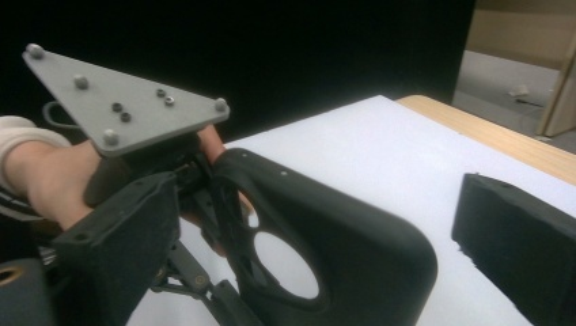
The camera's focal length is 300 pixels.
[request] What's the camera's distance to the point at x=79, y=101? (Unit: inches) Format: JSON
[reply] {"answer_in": 5.1}
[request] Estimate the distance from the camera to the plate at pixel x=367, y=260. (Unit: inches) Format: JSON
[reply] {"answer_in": 2.9}
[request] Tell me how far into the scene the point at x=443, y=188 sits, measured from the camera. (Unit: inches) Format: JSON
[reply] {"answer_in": 14.3}
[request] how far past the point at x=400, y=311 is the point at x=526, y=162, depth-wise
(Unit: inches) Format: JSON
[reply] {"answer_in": 12.9}
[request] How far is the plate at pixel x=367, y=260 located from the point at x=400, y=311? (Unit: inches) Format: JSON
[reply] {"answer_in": 0.7}
